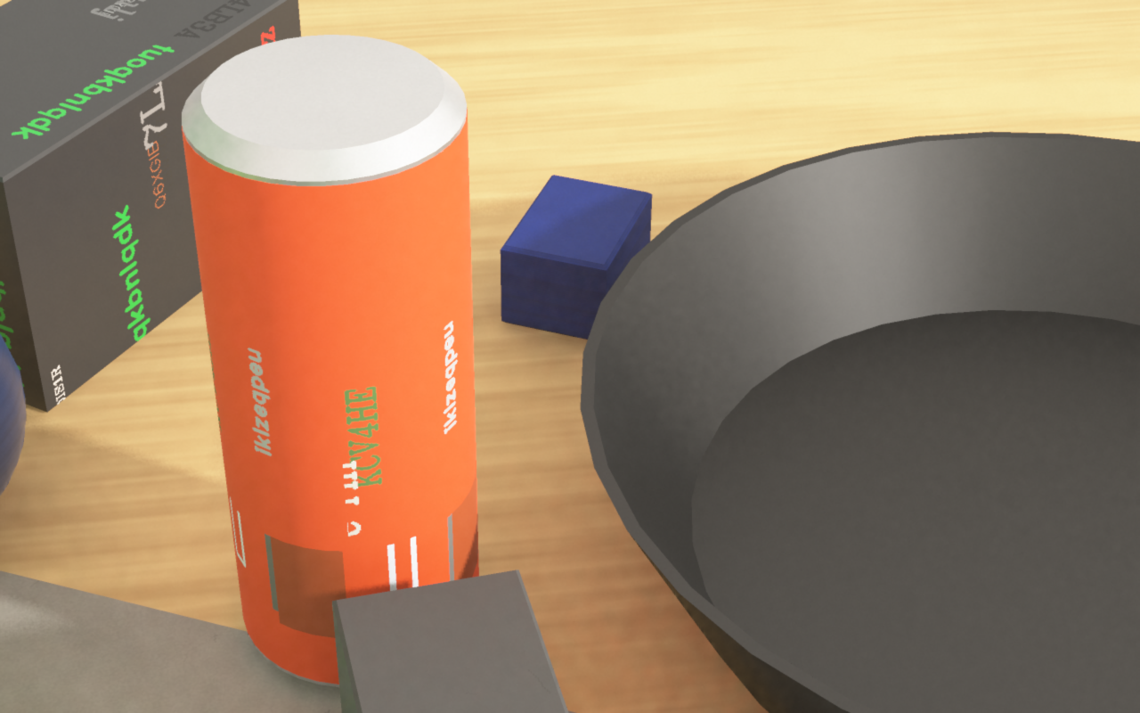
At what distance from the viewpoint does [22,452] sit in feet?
1.575

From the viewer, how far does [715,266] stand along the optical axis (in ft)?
1.610

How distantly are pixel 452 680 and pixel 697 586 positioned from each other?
84 millimetres

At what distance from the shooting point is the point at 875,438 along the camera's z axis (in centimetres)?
48.0

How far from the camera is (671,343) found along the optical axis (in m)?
0.473

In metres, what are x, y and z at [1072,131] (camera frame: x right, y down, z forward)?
(0.163, -0.073, 0.618)

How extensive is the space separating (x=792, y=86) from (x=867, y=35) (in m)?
0.049

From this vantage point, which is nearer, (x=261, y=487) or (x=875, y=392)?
(x=261, y=487)

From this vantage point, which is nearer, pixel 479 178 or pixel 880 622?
pixel 880 622

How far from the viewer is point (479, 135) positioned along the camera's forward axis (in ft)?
2.010

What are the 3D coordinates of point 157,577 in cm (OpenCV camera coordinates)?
(-9.6, 5.1, 44.3)

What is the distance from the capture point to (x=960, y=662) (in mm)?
417

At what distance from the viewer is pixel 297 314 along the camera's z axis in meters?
0.352

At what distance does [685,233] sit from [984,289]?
96mm

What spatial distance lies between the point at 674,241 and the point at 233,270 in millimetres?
156

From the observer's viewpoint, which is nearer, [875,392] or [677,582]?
[677,582]

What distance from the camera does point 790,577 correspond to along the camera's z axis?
439 millimetres

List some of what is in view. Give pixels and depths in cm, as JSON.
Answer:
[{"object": "block", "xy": [571, 253], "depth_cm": 51.0}]
